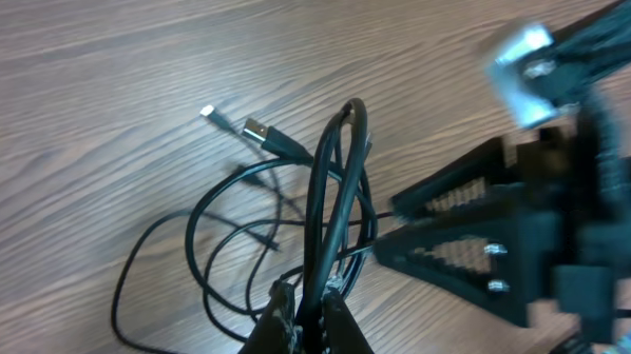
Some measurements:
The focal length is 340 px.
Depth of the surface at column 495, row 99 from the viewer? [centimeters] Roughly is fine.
Estimated at 51 cm.
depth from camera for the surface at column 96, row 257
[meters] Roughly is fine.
Maybe 0.33 m.
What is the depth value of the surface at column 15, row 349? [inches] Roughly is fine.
Maybe 12 in.
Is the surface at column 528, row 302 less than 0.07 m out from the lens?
No.
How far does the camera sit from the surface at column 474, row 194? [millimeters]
About 207 mm from the camera.
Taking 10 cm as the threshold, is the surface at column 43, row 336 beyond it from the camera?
Yes.
